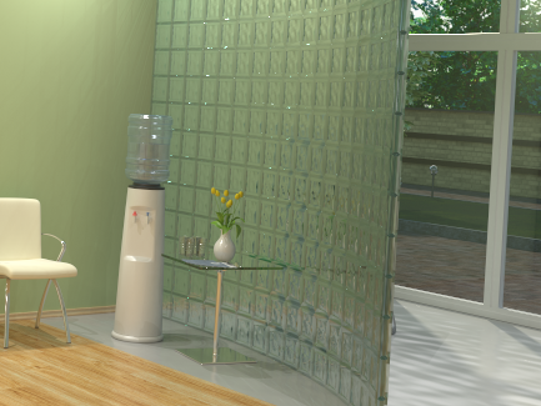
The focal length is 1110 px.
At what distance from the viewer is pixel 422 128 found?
994cm

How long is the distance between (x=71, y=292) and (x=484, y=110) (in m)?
3.80

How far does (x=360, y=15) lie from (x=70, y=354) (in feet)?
8.92

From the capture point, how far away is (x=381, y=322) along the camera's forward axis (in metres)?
5.61

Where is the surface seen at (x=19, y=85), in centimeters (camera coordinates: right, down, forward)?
(-175, -81, 758)

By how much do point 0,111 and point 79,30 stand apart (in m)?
0.88

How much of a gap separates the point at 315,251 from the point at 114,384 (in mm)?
1446

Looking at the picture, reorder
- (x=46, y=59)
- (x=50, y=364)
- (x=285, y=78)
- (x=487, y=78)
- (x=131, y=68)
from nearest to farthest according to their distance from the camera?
(x=50, y=364) → (x=285, y=78) → (x=46, y=59) → (x=131, y=68) → (x=487, y=78)

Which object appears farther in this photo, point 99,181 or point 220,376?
point 99,181

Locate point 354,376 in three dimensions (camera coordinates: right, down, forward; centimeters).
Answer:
(44, 92, 615)

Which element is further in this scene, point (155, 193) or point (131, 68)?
point (131, 68)

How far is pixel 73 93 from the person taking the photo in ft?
25.9

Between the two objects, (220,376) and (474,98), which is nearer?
(220,376)

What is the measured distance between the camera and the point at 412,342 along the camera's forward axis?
818 centimetres

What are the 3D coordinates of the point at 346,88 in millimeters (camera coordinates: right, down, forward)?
(435, -662, 6428)

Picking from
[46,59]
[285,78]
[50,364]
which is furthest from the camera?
[46,59]

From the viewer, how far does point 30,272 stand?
6906 mm

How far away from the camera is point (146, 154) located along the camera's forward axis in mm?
7300

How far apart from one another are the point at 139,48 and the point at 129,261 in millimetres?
1808

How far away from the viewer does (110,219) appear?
8.27 m

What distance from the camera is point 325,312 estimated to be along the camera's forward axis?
663 centimetres

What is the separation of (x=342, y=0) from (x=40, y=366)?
2.78 meters

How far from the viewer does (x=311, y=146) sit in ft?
22.4
